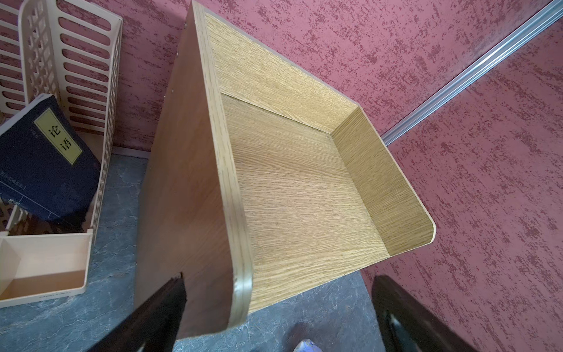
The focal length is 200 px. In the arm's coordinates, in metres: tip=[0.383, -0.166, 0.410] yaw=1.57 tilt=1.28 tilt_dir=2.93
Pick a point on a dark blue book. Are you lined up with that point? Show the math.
Dark blue book: at (46, 159)
Going straight down, the gripper lands at: (218, 312)
Error right in the picture: about -0.226 m
Error up in the picture: about 0.185 m
Picture right, in the arm's axes = (cos(yaw), sin(yaw)) = (cos(1.57), sin(1.57)) = (0.001, 1.000)
Picture up, in the arm's axes = (-sin(yaw), cos(yaw)) = (-1.000, 0.001)
Move = error right * picture right + error up * picture up = -0.226 * (0.001, 1.000) + 0.185 * (-1.000, 0.001) = (-0.185, -0.226) m
Target = tip + move = (0.383, -0.166) + (-0.185, -0.226) = (0.198, -0.392) m
Length of the move = sqrt((-0.185)^2 + (-0.226)^2) = 0.292 m
Lined up (within 0.02 m)? 0.292 >= 0.02, so no
